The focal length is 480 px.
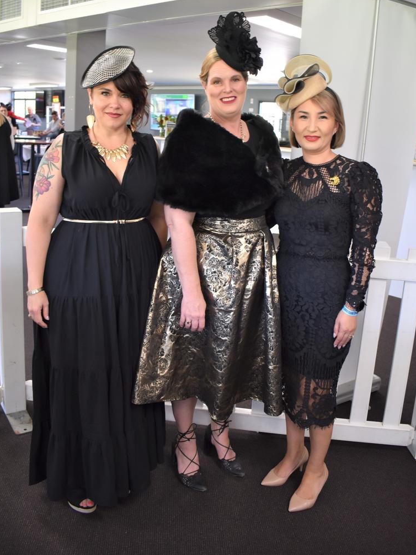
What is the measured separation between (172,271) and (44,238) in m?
0.42

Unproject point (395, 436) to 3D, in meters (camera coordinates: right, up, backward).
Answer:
(0.85, -0.72, -2.20)

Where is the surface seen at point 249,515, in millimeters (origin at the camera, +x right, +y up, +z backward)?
(152, -866, -1765)

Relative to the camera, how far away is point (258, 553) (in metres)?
1.60

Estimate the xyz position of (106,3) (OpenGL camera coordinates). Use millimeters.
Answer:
(-724, 1953, -3446)

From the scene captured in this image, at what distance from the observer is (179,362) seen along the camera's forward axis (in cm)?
172

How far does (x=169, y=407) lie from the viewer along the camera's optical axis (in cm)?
228

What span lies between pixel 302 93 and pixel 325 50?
70 cm

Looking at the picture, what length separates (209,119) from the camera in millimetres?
1520

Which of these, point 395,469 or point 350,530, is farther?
point 395,469

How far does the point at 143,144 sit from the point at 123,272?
1.43 feet

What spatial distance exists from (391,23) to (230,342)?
5.11 ft

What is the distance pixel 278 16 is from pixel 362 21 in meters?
2.90

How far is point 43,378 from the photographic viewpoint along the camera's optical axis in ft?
5.48

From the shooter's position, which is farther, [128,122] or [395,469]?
[395,469]

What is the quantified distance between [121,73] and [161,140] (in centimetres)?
550

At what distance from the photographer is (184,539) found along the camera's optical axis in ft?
5.39

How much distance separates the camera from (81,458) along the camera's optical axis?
1657 millimetres

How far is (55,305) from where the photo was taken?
1551 millimetres

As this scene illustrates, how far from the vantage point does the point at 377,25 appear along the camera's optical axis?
6.68ft

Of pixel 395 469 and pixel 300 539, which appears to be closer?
pixel 300 539
